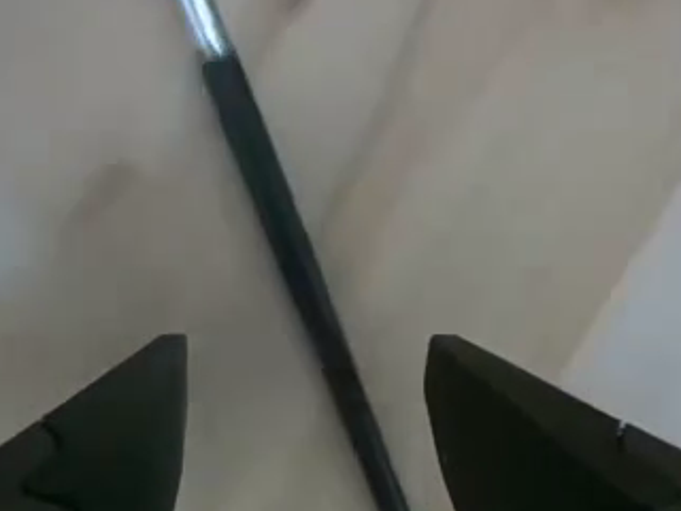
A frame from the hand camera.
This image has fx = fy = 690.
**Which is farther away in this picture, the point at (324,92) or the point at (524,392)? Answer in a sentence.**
Comparing the point at (524,392) and the point at (324,92), the more distant object is the point at (324,92).

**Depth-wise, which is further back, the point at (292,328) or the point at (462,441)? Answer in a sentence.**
Comparing the point at (292,328) with the point at (462,441), the object at greater depth is the point at (292,328).

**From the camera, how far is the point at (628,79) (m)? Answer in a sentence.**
The photo places the point at (628,79) at a depth of 0.133 metres.

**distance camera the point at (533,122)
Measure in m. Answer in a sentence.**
From the viewpoint of this photo, the point at (533,122) is 0.127 metres away.

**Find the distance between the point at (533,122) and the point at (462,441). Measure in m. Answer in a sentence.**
The real-world distance between the point at (533,122) and the point at (462,441) is approximately 0.061 metres.

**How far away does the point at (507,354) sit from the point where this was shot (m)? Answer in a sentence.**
Measured from the camera, the point at (507,354) is 0.128 metres away.

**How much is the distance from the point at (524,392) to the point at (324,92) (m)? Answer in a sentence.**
Between the point at (524,392) and the point at (324,92), the distance is 0.057 metres.

